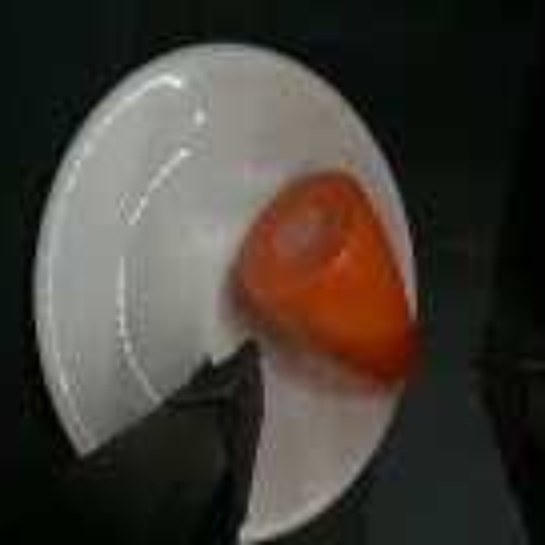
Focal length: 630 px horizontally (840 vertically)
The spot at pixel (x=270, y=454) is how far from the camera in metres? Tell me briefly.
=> Somewhere near 0.168 m.
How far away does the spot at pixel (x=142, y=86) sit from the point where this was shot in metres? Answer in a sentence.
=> It's about 0.166 m away.
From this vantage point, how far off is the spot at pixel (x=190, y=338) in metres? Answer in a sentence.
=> Its depth is about 0.170 m.
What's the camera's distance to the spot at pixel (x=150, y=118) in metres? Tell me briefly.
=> Approximately 0.168 m.
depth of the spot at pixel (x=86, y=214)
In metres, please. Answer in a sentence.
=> The camera is 0.163 m from the spot at pixel (x=86, y=214).
